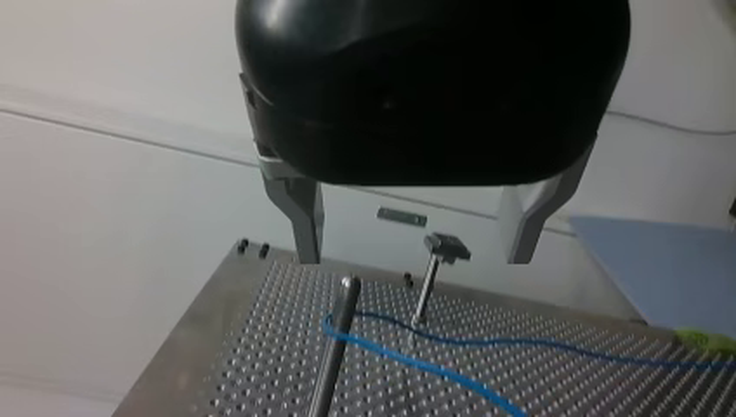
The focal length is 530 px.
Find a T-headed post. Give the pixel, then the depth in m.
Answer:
(427, 285), 0.628 m

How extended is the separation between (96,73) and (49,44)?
12.9 centimetres

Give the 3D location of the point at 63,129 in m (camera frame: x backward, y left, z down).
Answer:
(-1.153, 0.676, -0.208)

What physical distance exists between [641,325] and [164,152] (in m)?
1.001

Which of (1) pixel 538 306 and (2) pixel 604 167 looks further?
(2) pixel 604 167

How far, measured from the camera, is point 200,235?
123.4 centimetres

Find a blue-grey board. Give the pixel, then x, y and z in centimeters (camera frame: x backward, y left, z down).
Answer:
(660, 268), at (-113.8, -61.5, 9.3)

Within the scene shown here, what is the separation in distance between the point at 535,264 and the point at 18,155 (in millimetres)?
1211

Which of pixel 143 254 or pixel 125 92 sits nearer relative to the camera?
pixel 143 254

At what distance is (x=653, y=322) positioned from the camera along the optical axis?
2.808 feet

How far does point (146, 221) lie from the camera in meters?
1.219

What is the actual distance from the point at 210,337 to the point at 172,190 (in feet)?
2.611

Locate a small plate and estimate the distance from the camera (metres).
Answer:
(400, 216), 1.239 metres

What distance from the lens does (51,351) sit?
130.2 cm

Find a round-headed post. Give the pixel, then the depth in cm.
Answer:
(344, 296), 27.5 cm

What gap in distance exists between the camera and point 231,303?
567 millimetres

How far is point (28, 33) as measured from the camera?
130.4cm

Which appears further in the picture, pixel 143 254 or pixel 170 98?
pixel 170 98

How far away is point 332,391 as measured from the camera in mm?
296

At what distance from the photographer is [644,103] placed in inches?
55.89

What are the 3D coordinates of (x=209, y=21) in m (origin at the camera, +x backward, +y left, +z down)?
(-1.309, 0.407, -0.502)
